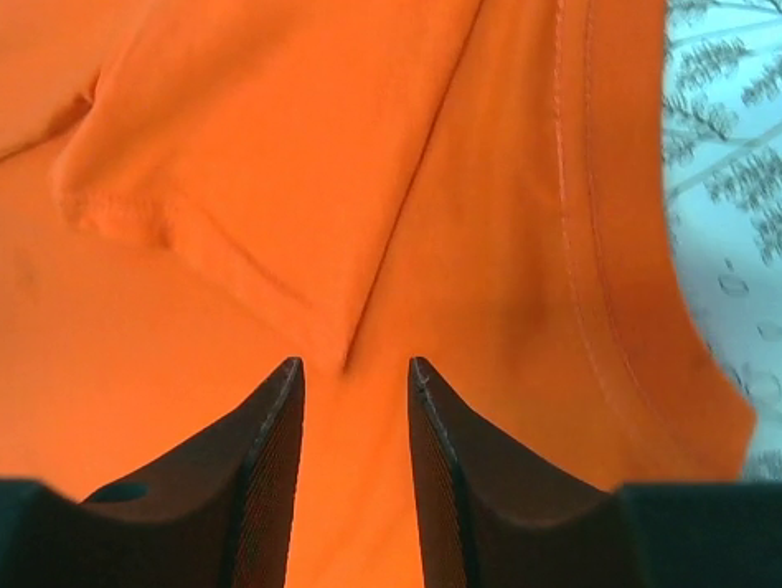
Tell me the along-axis distance from the gripper's tips to the floral cloth at pixel (x=776, y=83). (Unit: cm) Reply in plain English.
=> Projected onto the approach axis, the distance from the fingertips to the floral cloth at pixel (x=776, y=83) comes to 5.9 cm.
Is the floral cloth at pixel (x=776, y=83) leftward or rightward of the gripper? Reply in plain English.
=> To bring the tool in line with the floral cloth at pixel (x=776, y=83), nudge it right.
What is the distance between the camera and the orange cloth at pixel (x=254, y=124)? (Unit: cm) Reply in plain English.
=> The picture puts the orange cloth at pixel (x=254, y=124) at a depth of 24.1 cm.
Tell me whether the orange cloth at pixel (x=254, y=124) is left or right of the end effector. Reply in plain English.
=> To center on the orange cloth at pixel (x=254, y=124), the arm must translate left.
